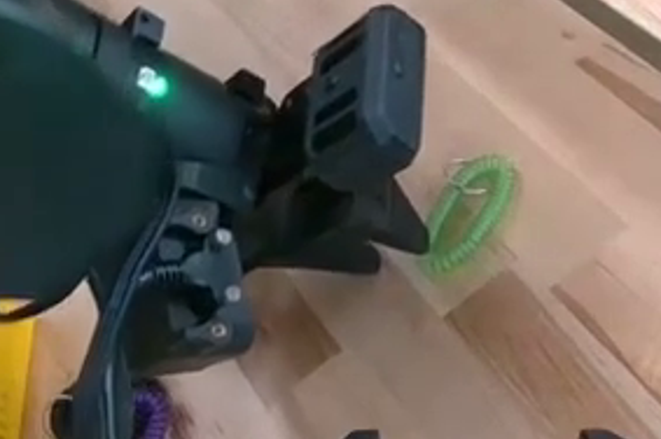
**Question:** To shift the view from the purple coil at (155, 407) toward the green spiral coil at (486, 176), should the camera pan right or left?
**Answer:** right

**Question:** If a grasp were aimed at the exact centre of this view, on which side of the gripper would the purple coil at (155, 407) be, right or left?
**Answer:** left

